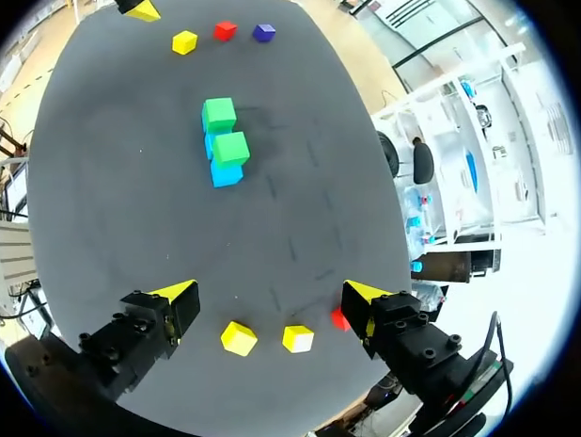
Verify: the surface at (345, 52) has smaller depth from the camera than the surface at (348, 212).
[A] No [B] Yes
A

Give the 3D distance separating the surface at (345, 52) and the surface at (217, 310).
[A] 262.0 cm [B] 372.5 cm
A

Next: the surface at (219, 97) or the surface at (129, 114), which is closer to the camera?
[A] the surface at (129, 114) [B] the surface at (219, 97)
A

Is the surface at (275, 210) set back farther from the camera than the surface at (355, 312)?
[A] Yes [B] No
A

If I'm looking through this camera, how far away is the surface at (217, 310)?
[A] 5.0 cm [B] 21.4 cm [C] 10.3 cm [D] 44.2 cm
B

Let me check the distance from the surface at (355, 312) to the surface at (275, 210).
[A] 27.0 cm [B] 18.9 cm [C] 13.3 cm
B

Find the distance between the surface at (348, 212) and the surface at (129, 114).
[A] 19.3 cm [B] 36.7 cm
B

